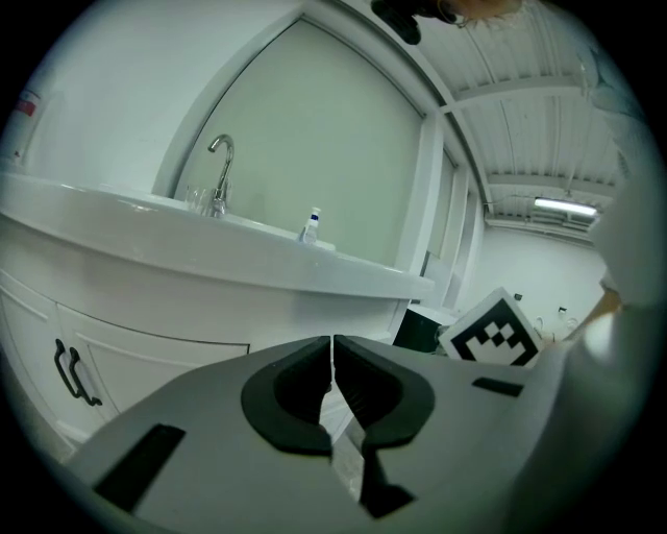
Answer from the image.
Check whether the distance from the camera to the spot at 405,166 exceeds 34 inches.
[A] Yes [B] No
A
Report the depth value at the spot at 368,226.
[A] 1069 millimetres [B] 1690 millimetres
A
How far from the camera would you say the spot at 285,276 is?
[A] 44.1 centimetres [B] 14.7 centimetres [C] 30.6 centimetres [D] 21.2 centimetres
B
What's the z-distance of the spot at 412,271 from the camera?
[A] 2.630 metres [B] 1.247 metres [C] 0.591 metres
B
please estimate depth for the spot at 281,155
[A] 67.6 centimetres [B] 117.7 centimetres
A
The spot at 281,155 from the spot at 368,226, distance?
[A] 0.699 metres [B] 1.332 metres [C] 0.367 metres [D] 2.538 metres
A
